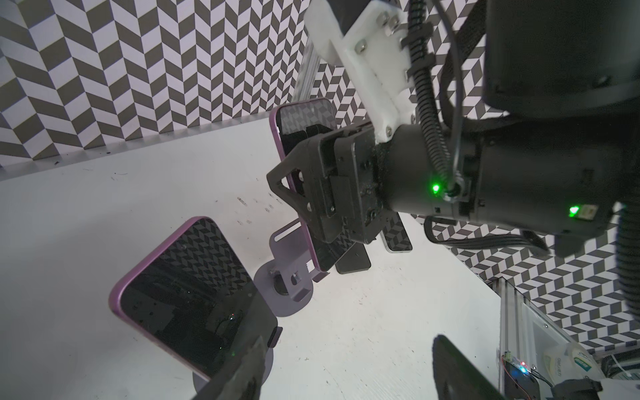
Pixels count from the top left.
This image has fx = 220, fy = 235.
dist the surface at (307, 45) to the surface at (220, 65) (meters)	0.23
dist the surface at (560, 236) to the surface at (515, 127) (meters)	0.05
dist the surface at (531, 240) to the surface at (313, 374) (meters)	0.28
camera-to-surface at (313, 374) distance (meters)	0.28
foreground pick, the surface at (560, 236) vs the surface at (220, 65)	surface at (560, 236)
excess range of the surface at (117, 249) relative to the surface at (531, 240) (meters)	0.14
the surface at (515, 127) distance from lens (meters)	0.10
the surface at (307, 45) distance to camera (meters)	0.55
